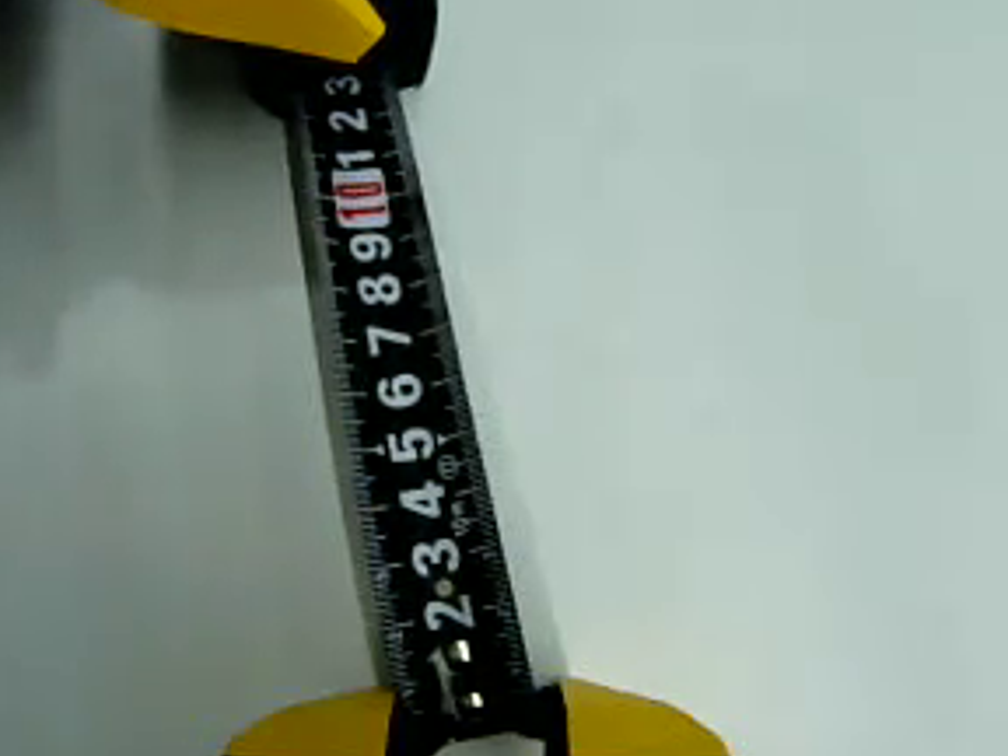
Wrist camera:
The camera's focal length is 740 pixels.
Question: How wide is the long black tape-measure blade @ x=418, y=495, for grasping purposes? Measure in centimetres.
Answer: 2.3 cm

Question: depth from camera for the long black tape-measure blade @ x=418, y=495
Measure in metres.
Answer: 0.116 m

